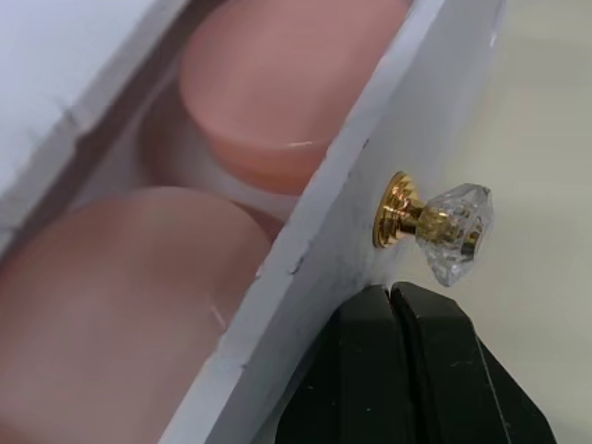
Need depth of the point at <368, 394> from the camera. I need it in millimetres. Tell me briefly.
Answer:
Looks like 60 millimetres.
Range to the point at <313, 199>? I need it in millimetres. Tell me briefly.
Answer:
Roughly 69 millimetres.
Need the closer of the point at <281, 360> and the point at <188, 231> to the camera. Tell me briefly.
Answer:
The nearer one is the point at <281, 360>.
What depth would a depth sensor at the camera report for the point at <134, 214>? I need it in millimetres. Tell me briefly.
Answer:
94 millimetres from the camera.
I'd like the distance from the camera to the point at <221, 117>. I need it in millimetres. Tell me briefly.
Answer:
It's about 102 millimetres away.
need distance the point at <134, 214> to the point at <221, 117>
I need it in millimetres. Tell me briefly.
Answer:
I'd say 24 millimetres.
Work out how far the point at <275, 325> is from the camera's viewpoint. I need it in millimetres. Tell me briefly.
Answer:
The depth is 65 millimetres.
Report the point-to-point distance between the point at <188, 231> and the point at <275, 325>. I need it in millimetres. Tell me briefly.
Answer:
Best guess: 32 millimetres.
